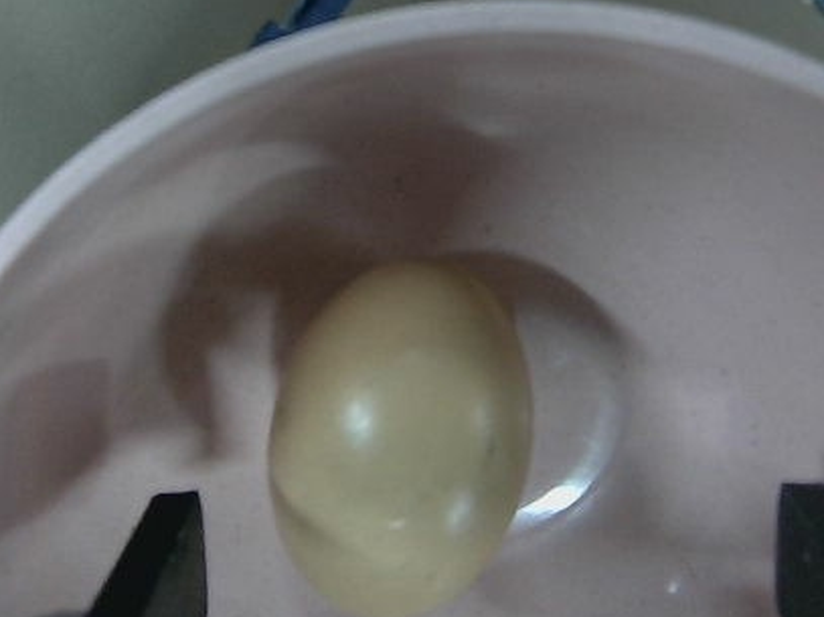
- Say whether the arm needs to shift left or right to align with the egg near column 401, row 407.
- left
